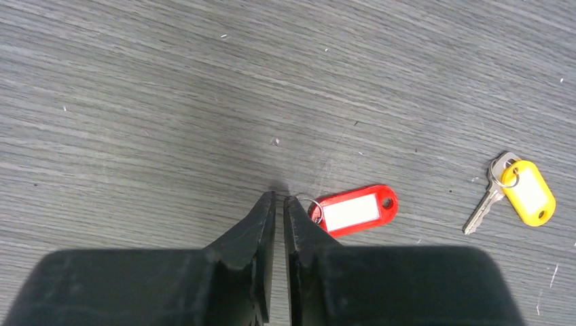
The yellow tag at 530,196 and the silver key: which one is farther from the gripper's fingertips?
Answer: the yellow tag
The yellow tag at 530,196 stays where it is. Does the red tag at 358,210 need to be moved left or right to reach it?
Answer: right
